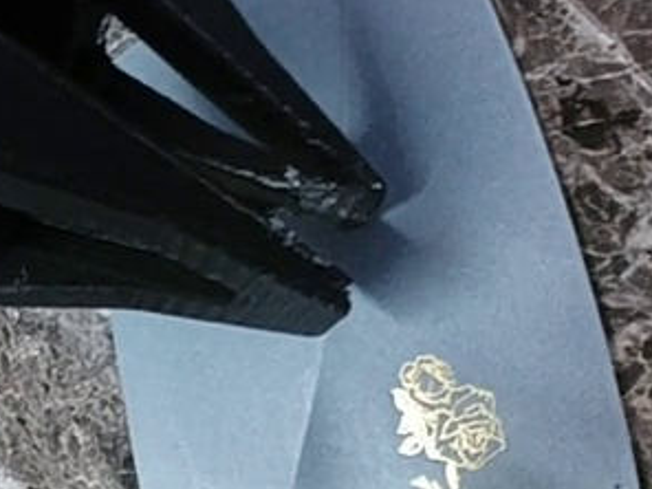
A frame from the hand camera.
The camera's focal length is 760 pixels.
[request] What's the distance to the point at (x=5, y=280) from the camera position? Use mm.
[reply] That's 117 mm.
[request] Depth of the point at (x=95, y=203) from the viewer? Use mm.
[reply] Somewhere near 91 mm.
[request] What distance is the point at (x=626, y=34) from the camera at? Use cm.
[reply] About 11 cm from the camera.
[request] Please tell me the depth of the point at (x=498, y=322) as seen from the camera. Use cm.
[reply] 12 cm, roughly.
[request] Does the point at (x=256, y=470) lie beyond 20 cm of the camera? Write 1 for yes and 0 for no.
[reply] 0
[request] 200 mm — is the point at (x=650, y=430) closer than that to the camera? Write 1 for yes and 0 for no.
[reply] 1
